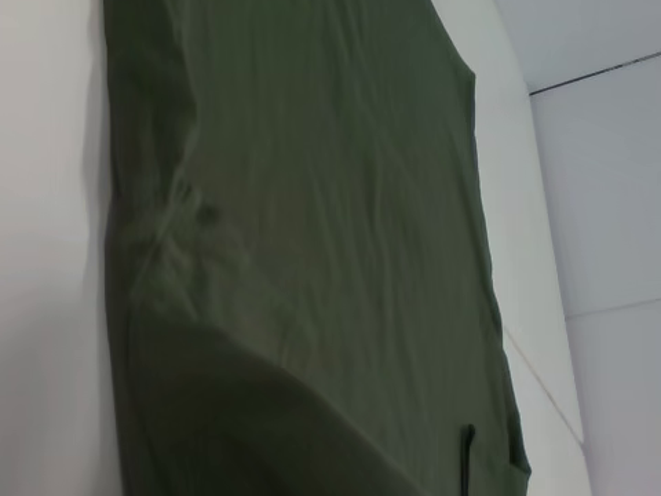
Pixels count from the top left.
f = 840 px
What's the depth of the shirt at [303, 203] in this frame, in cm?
39.0 cm
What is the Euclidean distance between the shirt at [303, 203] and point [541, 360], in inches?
22.5 in
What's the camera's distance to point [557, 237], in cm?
120.2 cm
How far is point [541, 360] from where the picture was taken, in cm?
89.4 cm
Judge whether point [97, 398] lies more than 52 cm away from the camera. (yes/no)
no
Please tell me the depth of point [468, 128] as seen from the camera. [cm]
78.4 cm
